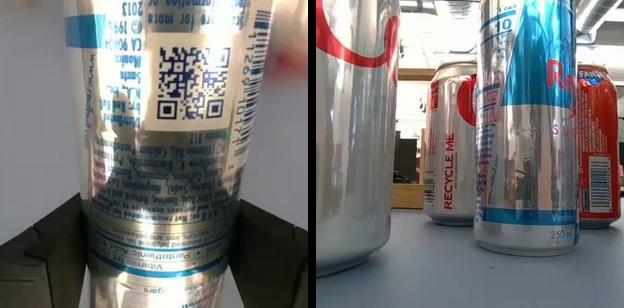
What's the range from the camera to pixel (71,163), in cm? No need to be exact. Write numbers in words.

Twenty-one centimetres.

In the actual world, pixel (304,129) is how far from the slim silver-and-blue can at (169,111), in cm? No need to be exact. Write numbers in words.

Twenty-one centimetres.

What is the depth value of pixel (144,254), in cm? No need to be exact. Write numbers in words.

Seven centimetres.

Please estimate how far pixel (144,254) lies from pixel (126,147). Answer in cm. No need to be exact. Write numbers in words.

Three centimetres.

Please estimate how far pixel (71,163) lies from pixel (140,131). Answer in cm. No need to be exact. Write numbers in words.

Sixteen centimetres.

